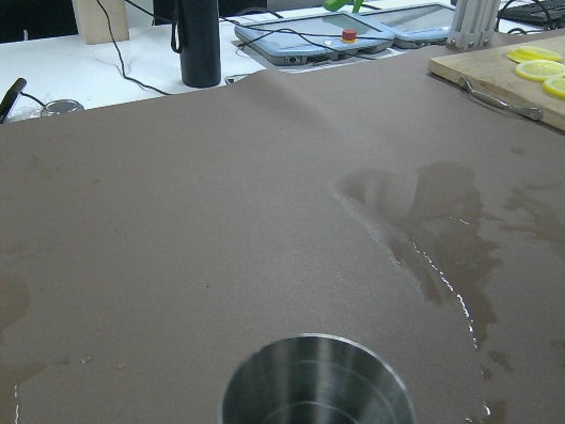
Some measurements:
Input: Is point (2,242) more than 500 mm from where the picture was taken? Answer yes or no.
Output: No
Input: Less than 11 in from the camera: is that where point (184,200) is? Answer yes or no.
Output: No
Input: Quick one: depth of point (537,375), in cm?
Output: 27.2 cm
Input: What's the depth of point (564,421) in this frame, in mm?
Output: 250 mm
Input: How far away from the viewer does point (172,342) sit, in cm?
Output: 28.2 cm
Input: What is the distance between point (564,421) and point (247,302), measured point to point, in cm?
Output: 18.2 cm
